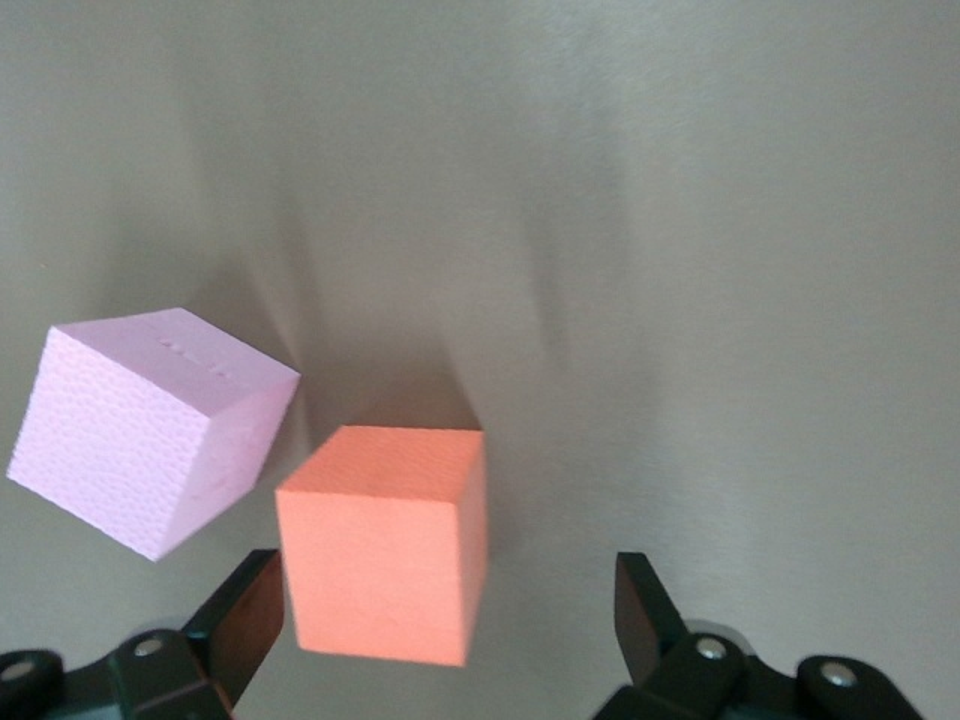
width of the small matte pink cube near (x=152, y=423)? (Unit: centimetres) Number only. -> 9.1
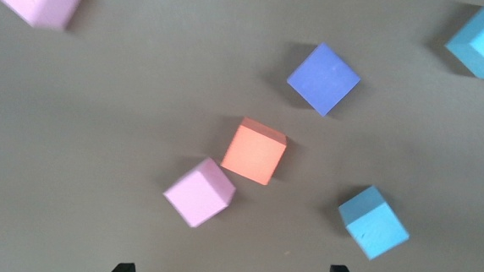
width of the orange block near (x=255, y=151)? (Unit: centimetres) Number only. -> 6.3
